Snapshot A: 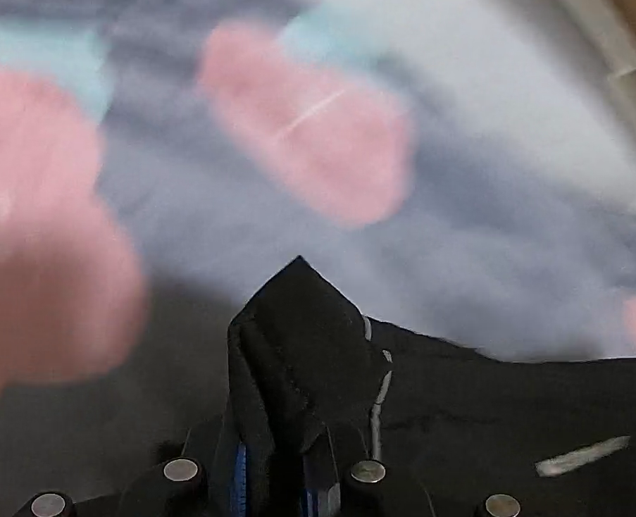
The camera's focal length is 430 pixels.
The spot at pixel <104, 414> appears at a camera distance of 17.4 cm.
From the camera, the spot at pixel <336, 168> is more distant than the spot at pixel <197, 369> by 15.7 cm.
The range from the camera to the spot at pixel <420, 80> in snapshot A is 52.1 cm.
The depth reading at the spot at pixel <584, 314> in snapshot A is 54.1 cm.
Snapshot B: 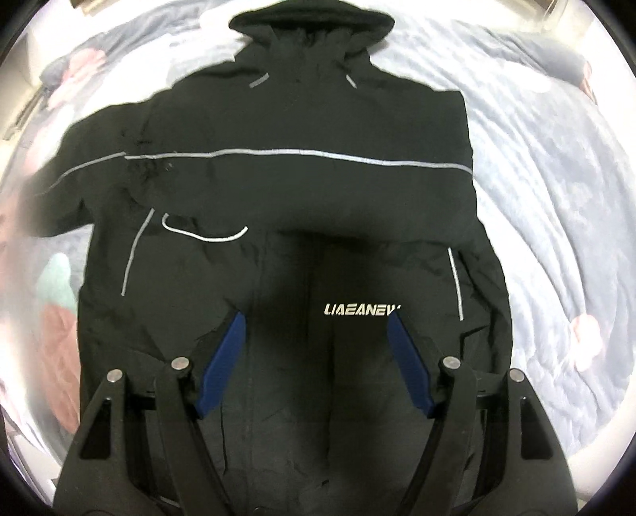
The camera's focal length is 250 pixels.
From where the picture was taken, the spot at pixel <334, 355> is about 18.1 cm away.
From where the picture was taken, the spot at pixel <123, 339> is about 17.4 cm away.
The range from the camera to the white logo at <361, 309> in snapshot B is 19.4 cm.
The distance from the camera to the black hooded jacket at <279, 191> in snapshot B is 22.2 cm.
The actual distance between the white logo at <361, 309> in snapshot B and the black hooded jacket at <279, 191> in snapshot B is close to 13.0 cm.
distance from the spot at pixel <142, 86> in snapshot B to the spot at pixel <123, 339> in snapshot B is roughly 40.4 cm
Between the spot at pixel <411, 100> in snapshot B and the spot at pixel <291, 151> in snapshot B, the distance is 18.5 cm.
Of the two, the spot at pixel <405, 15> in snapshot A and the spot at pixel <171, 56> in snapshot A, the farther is the spot at pixel <405, 15> in snapshot A.
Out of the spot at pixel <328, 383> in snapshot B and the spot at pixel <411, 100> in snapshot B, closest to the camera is the spot at pixel <328, 383> in snapshot B.
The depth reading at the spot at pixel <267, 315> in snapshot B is 18.9 cm.
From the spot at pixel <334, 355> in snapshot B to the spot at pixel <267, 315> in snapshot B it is 6.3 cm.
